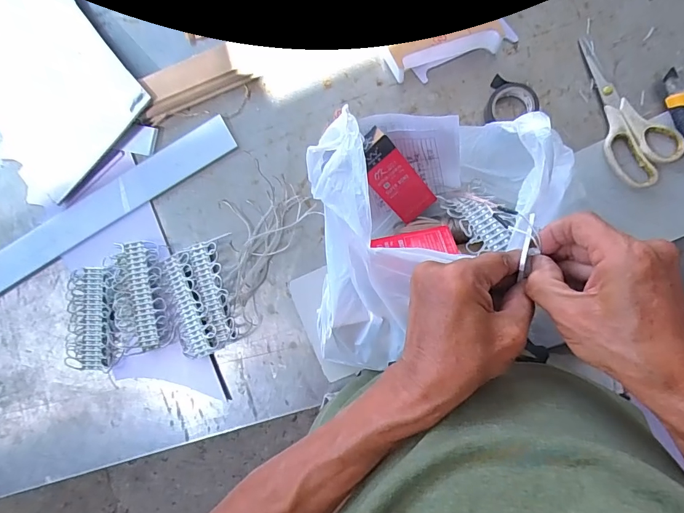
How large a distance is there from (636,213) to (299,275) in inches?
16.10

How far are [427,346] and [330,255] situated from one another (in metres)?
0.188

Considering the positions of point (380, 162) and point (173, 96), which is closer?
point (380, 162)

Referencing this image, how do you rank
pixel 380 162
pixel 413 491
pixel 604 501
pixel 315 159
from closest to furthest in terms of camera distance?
1. pixel 604 501
2. pixel 413 491
3. pixel 315 159
4. pixel 380 162

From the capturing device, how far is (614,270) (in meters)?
0.241

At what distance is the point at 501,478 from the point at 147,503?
150.7cm

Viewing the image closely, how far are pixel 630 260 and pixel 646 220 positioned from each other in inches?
11.72

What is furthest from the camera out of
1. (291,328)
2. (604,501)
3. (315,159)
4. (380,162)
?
(291,328)

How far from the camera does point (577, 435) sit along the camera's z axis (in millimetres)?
250

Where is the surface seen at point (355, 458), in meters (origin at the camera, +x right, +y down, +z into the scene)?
(0.009, 0.138, 0.275)

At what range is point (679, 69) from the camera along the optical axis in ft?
1.523

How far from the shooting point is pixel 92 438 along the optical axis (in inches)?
21.66

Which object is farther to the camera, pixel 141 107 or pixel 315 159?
pixel 141 107

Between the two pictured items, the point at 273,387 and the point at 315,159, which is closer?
the point at 315,159

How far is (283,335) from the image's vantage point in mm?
526

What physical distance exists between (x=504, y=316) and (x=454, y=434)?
0.083 meters

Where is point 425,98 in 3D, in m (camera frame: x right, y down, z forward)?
(0.106, -0.199, 0.509)

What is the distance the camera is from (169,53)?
564 millimetres

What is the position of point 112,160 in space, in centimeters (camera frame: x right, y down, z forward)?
(-31.3, -13.1, 55.0)

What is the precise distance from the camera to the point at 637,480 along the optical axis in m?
0.228

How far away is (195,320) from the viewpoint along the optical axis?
527mm

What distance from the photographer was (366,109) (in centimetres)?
52.0

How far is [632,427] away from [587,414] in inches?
1.32
